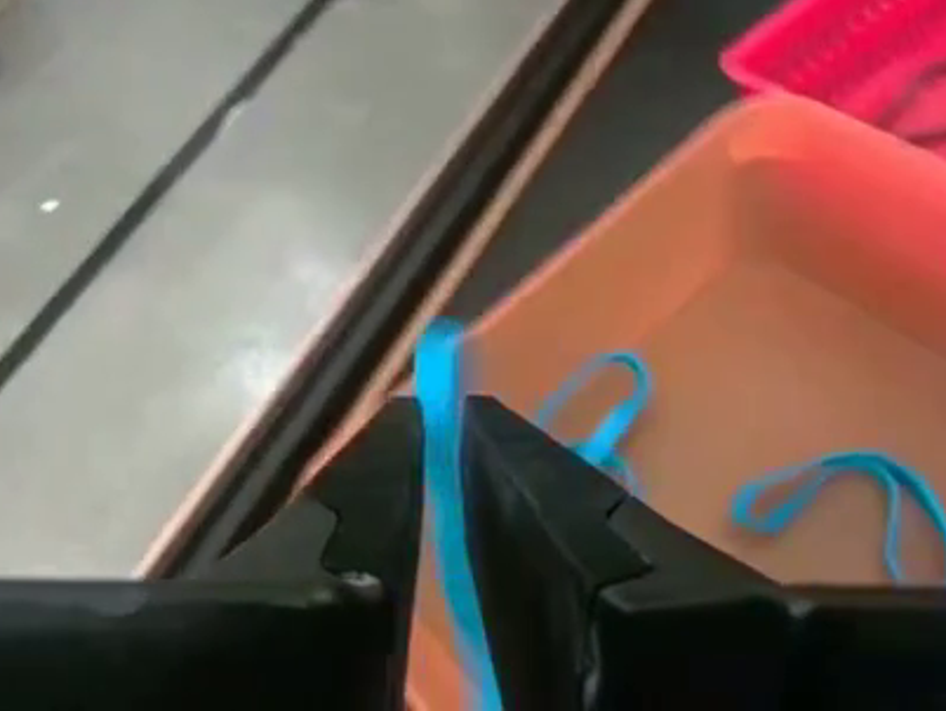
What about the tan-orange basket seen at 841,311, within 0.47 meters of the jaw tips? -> yes
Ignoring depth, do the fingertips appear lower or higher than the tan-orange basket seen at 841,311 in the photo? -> lower
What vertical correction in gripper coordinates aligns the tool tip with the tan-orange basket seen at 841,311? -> 0.032 meters down
